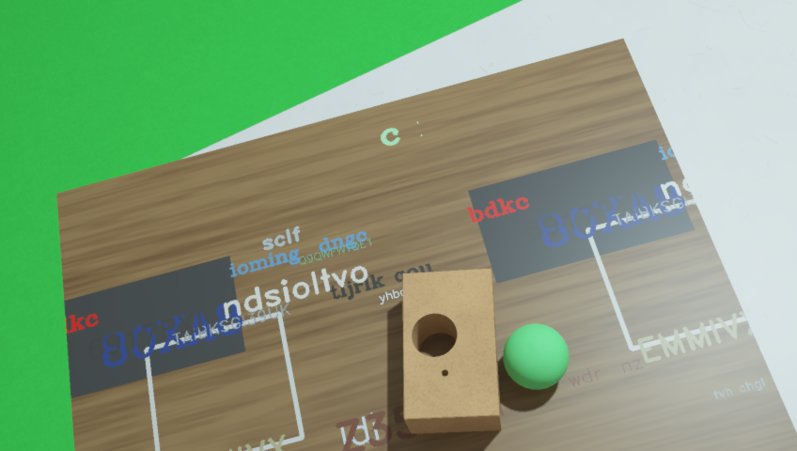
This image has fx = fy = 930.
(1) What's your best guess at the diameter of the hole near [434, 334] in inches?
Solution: 1.2
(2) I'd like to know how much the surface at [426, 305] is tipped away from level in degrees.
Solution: 0
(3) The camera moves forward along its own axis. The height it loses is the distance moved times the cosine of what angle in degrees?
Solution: 27
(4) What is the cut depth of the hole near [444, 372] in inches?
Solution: 0.3
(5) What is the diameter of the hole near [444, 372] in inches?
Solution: 0.2
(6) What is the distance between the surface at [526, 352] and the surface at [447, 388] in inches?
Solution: 2.2
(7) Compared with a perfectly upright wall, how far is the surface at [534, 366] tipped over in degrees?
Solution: 54
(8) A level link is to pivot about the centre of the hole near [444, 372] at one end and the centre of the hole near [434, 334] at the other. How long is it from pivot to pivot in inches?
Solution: 1.1
